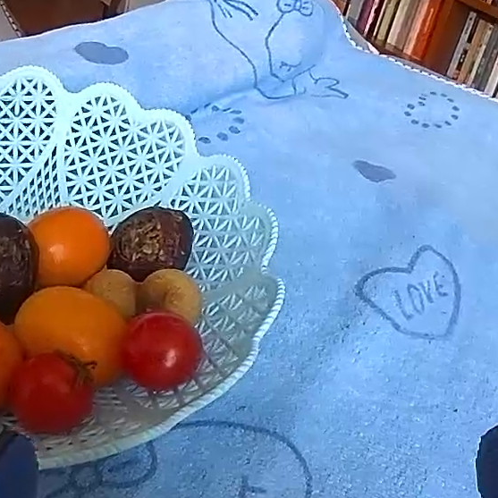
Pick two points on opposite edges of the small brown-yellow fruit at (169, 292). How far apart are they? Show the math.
Real span ≈ 2.6 cm
Opposite edges: (141, 284), (202, 302)
Apparent span = √((202 - 141)² + (302 - 284)²) = 64 px
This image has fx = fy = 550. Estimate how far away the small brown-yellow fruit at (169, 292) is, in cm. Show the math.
Distance from the camera = focal length · real span / apparent span = 550 · 2.6 / 64 = 22.3 cm
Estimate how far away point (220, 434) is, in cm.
20.3
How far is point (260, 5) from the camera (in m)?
0.426
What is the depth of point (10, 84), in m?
0.256
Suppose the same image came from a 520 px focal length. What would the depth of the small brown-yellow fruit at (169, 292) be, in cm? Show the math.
Distance from the camera = focal length · real span / apparent span = 520 · 2.6 / 64 = 21.1 cm
